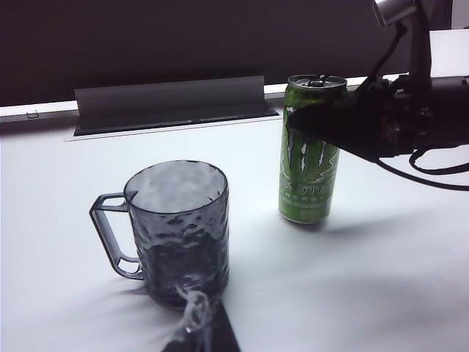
Operator: From the tips of the fingers, how far forward along the approach axis is the can at pixel 306,180 in centimeters?
Robot: 21.8 centimetres
Operator: how far left or right do the fingers have to go to be in line with the dark hammered cup at pixel 180,223
Answer in centimeters.
Robot: 3.2 centimetres to the left
Operator: What forward distance along the gripper's axis separates the fingertips from the dark hammered cup at pixel 180,223 in centimeters?
Robot: 11.5 centimetres
Operator: Is the can at pixel 306,180 right of the gripper or left of it?
Robot: right
